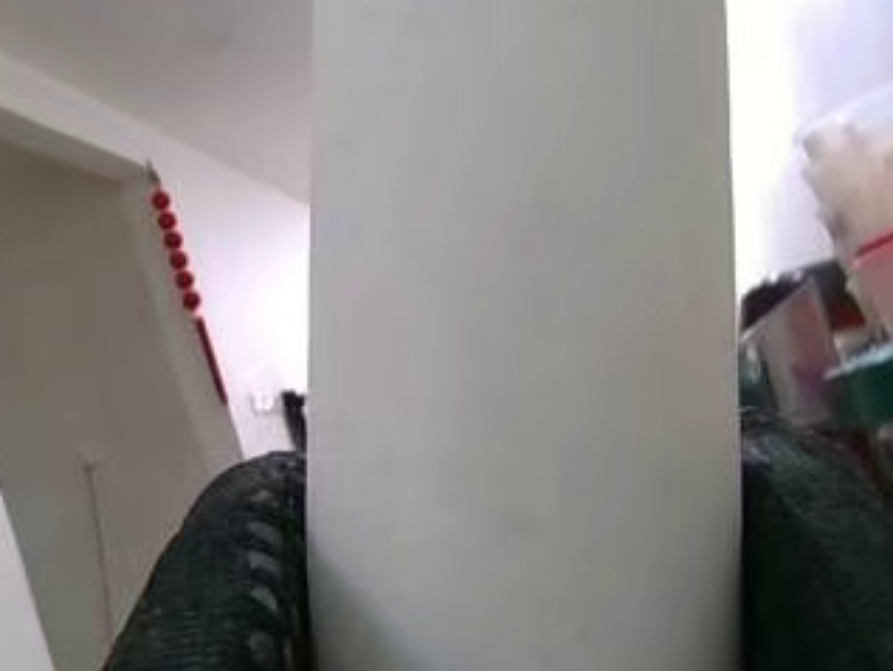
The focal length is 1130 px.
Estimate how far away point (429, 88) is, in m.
0.073
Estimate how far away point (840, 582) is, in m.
0.067
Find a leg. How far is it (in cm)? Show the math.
Location: (525, 455)
Opposite edges: (314, 455), (737, 447)
Size in pixels = √((737 − 314)² + (455 − 447)²) = 423 px
Actual size ≈ 2.9 cm
Distance = focal length × actual size ÷ size in pixels = 1130 × 2.9 ÷ 423 = 7.7 cm
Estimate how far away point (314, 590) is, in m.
0.078
